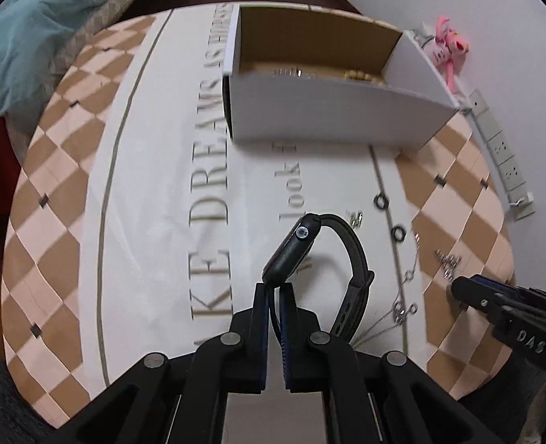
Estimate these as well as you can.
Input: Please tell me the depth of the watch at (x=292, y=251) as seen from the camera.
Output: approximately 10.3 centimeters
Input: what depth is point (x=255, y=107) at
Output: approximately 15.3 centimeters
Input: Please report the distance between the lens and point (x=196, y=104).
Output: approximately 20.1 centimeters
Input: Is the distance from the camera to point (x=107, y=224) smaller than the distance from the camera to point (x=338, y=331)? (yes/no)
Output: no
Input: I want to know how far the table at (x=68, y=201) is from the camera.
Output: approximately 16.1 centimeters
Input: Which is more close to camera, point (x=260, y=77) or point (x=208, y=172)?
Output: point (x=260, y=77)
Input: Under 10 centimeters from the camera, the box at (x=333, y=112)? (yes/no)
Output: no
Input: For this image, determine the depth of point (x=330, y=146).
Output: approximately 19.8 centimeters
